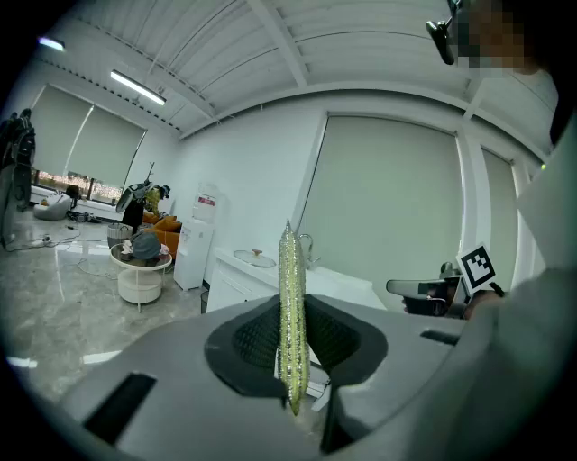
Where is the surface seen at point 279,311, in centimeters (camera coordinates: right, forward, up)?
(-0.8, 9.3, -6.1)

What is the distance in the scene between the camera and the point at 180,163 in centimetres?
268.2

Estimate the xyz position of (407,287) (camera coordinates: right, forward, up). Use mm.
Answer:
(196, 176, -98)

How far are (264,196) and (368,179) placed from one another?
103.7 cm

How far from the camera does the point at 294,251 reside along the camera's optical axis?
0.12 m

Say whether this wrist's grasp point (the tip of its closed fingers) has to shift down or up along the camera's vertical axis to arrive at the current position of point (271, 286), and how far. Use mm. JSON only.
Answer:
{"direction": "down", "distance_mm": 241}

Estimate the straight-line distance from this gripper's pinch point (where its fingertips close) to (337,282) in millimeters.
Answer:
939

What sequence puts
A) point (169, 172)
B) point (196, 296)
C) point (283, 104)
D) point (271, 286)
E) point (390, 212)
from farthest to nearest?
point (169, 172), point (283, 104), point (196, 296), point (390, 212), point (271, 286)

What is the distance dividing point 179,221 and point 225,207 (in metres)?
1.36

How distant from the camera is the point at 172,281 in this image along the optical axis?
4.637 ft

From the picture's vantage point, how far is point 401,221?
979 mm

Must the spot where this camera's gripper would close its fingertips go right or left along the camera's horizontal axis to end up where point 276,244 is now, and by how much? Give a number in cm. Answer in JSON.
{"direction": "left", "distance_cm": 13.0}

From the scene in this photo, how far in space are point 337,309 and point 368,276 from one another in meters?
1.19

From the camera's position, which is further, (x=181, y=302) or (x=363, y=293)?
(x=181, y=302)

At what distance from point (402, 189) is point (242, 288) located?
1505 mm

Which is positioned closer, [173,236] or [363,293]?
[363,293]

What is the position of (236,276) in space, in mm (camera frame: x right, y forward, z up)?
(-317, 760, -286)

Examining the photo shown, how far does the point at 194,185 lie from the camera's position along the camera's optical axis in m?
2.10

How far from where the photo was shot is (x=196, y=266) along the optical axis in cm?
149.4

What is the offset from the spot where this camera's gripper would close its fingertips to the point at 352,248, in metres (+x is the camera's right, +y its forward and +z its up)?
(0.531, 1.002, -0.117)

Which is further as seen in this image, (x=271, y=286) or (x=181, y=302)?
(x=181, y=302)

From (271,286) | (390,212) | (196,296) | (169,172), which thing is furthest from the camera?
(169,172)

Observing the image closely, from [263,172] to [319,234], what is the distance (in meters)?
0.91

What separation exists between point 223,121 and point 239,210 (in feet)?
7.26

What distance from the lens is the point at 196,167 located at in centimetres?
219.6

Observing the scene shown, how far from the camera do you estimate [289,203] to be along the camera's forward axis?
4.071ft

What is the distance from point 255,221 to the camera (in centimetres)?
137.1
